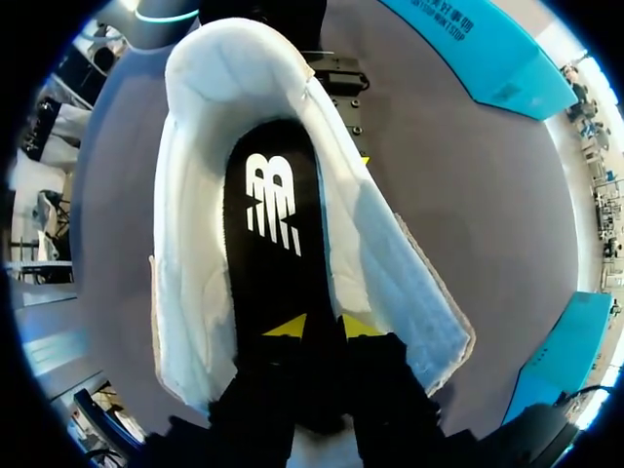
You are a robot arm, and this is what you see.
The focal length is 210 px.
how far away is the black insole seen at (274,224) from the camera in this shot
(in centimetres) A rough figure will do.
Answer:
Estimated at 10 cm.
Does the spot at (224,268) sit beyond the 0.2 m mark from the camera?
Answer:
Nope.
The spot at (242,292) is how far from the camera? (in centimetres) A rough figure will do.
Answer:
Depth: 10 cm.
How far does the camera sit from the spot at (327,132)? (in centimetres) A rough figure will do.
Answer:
Depth: 7 cm.
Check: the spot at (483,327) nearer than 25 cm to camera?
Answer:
Yep.
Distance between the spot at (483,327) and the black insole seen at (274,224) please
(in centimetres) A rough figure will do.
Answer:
It's about 23 cm.
